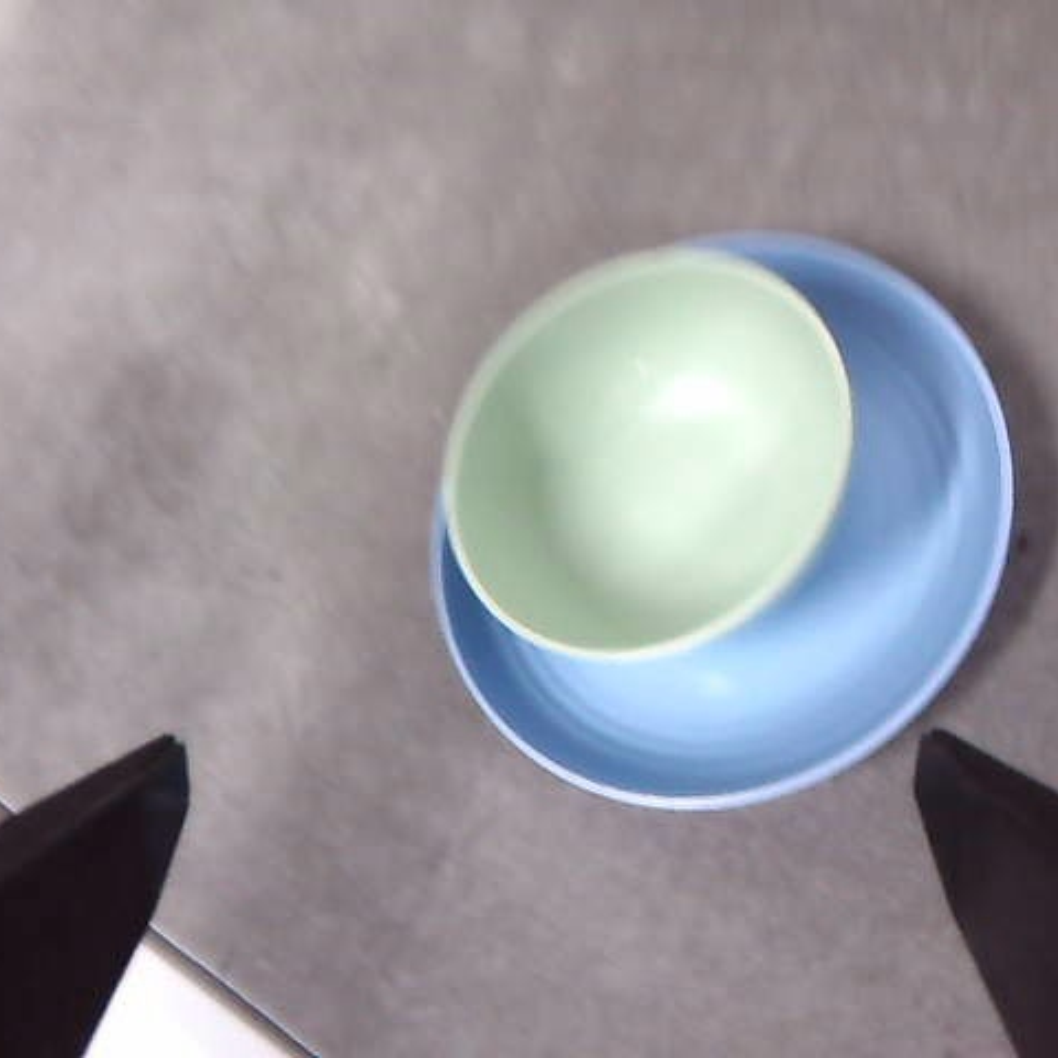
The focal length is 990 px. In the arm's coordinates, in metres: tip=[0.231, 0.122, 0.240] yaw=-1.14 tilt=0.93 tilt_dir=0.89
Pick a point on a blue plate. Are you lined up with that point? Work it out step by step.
Blue plate: pixel (746, 717)
Spot straight below the gripper: (912, 896)
Gap right in the picture ≈ -0.042 m
Gap up in the picture ≈ 0.053 m
Picture right, in the arm's axes = (cos(yaw), sin(yaw)) = (cos(-1.14), sin(-1.14)) = (0.418, -0.909)
Picture up, in the arm's axes = (-sin(yaw), cos(yaw)) = (0.909, 0.418)
Move = gap right × picture right + gap up × picture up = -0.042 × (0.418, -0.909) + 0.053 × (0.909, 0.418) = (0.031, 0.060) m
Target = tip + move = (0.231, 0.122) + (0.031, 0.060) = (0.262, 0.182) m
Distance to move = √(0.031² + 0.060²) = 0.068 m
Lined up (within 0.02 m)? 0.068 ≥ 0.02, so no
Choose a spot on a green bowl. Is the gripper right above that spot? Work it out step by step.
Green bowl: pixel (649, 452)
Spot straight below the gripper: (912, 896)
Gap right in the picture ≈ -0.067 m
Gap up in the picture ≈ 0.153 m
Picture right, in the arm's axes = (cos(yaw), sin(yaw)) = (cos(-1.14), sin(-1.14)) = (0.418, -0.909)
Picture up, in the arm's axes = (-sin(yaw), cos(yaw)) = (0.909, 0.418)
Move = gap right × picture right + gap up × picture up = -0.067 × (0.418, -0.909) + 0.153 × (0.909, 0.418) = (0.111, 0.125) m
Target = tip + move = (0.231, 0.122) + (0.111, 0.125) = (0.342, 0.247) m
Distance to move = √(0.111² + 0.125²) = 0.167 m
Lined up (within 0.02 m)? 0.167 ≥ 0.02, so no
